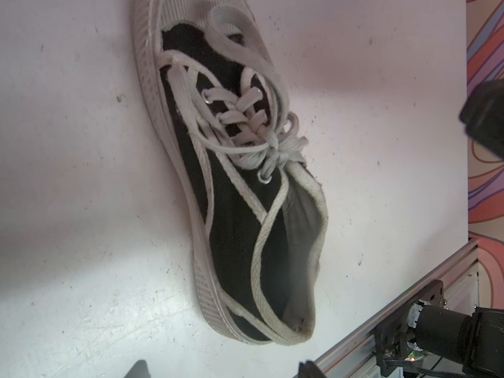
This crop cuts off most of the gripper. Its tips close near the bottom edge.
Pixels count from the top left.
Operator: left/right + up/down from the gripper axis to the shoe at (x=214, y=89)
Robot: left: 0.004 meters / up: 0.087 meters
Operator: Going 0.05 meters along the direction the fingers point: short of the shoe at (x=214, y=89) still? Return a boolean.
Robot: true
